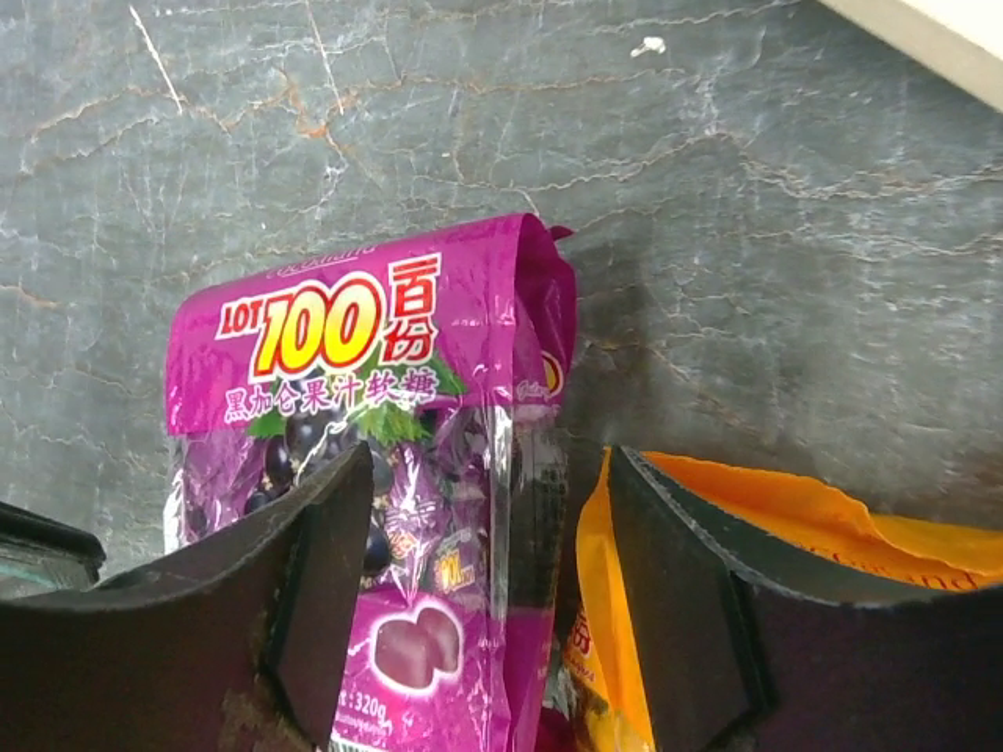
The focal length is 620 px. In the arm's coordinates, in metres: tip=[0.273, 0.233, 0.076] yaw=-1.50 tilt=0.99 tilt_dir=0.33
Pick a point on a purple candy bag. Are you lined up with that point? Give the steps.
Purple candy bag: at (423, 348)
Going straight down, the gripper lands at: (490, 463)
Offset right in the image ~ -0.018 m
Offset up in the image ~ 0.028 m
Image right, in the arm's axes = (cos(yaw), sin(yaw)) = (cos(-1.50), sin(-1.50)) = (0.071, -0.997)
Image up, in the arm's axes = (-sin(yaw), cos(yaw)) = (0.997, 0.071)
Move = offset right * image right + offset up * image up = -0.018 * (0.071, -0.997) + 0.028 * (0.997, 0.071) = (0.027, 0.020) m
New position = tip + move = (0.273, 0.233) + (0.027, 0.020) = (0.300, 0.253) m
Length of the move = sqrt(0.027**2 + 0.020**2) = 0.034 m
Lined up (within 0.02 m)? 0.034 >= 0.02, so no
